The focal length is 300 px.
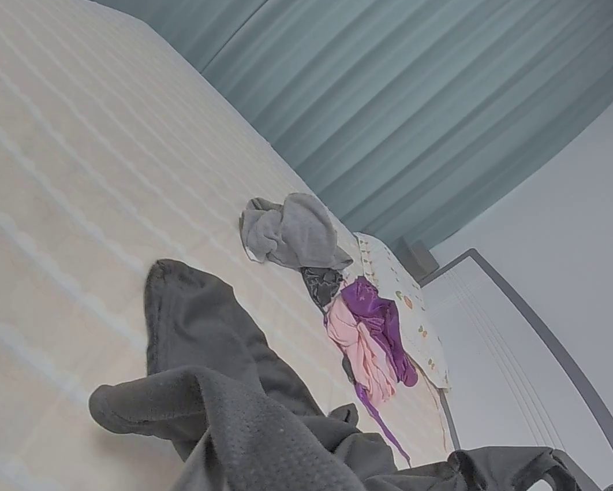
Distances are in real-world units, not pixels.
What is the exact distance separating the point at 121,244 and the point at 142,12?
6.277ft

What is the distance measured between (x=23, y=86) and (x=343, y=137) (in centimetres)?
151.6

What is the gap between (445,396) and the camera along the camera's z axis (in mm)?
954

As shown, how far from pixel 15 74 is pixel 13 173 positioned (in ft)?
0.757

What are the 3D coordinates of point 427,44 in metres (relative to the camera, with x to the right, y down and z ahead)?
(0.672, -1.057, 1.399)

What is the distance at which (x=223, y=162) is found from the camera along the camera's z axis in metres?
0.706

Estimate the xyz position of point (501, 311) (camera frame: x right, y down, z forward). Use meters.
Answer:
(0.777, 0.247, 1.082)

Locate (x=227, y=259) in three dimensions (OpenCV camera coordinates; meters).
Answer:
(-0.123, 0.022, 0.455)

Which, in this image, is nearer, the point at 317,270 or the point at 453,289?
the point at 317,270

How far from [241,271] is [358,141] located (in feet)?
4.501

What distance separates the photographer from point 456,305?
4.187 ft

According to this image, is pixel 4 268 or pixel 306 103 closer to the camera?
pixel 4 268

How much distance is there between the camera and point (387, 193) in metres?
1.735

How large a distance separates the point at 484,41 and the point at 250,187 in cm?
161.0

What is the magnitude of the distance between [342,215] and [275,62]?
0.948 meters

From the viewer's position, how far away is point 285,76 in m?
1.513

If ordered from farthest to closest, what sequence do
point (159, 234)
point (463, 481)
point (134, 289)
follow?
1. point (159, 234)
2. point (134, 289)
3. point (463, 481)

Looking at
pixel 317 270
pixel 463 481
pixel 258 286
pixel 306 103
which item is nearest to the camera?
pixel 463 481

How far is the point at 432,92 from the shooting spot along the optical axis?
4.914ft

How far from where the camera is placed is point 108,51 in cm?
58.5

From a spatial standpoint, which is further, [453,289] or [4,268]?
[453,289]

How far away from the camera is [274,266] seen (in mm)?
579

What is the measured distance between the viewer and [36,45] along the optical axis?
0.349 m
